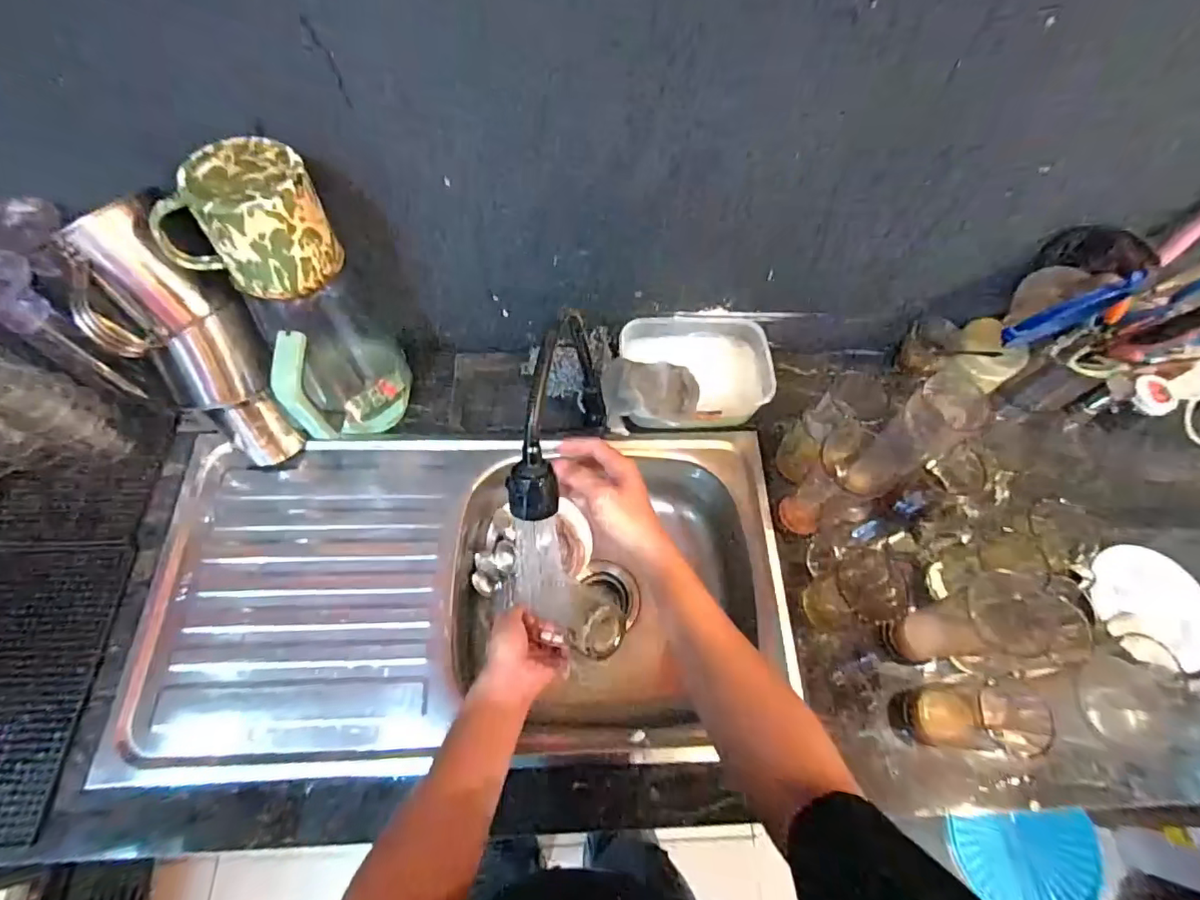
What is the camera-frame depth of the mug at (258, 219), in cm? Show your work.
Edge pixels: (148, 222), (330, 223)
True size parallel to the image plane: about 16.6 cm
Size in pixels = sqrt((330 - 148)^2 + (223 - 222)^2) = 182 px
Focal length: about 550 px
Distance = focal length * true size / size in pixels = 550 * 16.6 / 182 = 50.2 cm
